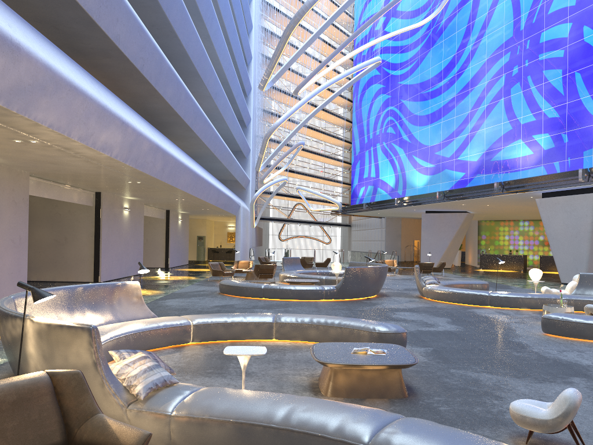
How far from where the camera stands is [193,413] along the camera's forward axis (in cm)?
387

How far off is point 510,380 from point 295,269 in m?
16.9

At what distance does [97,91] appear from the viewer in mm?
9960

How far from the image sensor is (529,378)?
6.48 metres

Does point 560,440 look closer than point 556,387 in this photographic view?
Yes

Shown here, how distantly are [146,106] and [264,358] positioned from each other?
49.4 feet

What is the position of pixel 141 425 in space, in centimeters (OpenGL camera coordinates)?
(-120, -143, -395)

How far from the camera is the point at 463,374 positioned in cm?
663

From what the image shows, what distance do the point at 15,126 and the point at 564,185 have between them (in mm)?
20966

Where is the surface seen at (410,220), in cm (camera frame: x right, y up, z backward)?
(1142, 195, -5124)

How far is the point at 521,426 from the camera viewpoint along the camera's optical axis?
425 cm

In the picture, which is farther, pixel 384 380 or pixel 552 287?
pixel 552 287

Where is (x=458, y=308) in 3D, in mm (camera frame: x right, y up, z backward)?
(4270, -1800, -13492)

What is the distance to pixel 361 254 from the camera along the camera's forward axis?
192ft

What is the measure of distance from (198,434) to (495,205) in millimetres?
30593

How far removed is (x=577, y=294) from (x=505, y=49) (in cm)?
1765

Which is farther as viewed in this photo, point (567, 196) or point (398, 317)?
point (567, 196)

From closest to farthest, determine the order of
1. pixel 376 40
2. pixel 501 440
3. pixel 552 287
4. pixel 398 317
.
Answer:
1. pixel 501 440
2. pixel 398 317
3. pixel 552 287
4. pixel 376 40

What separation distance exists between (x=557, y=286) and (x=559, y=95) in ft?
28.3

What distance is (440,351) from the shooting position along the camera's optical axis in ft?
26.3

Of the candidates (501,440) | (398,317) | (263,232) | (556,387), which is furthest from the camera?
(263,232)

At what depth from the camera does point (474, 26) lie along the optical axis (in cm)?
2916

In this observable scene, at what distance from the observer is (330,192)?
60.0 meters
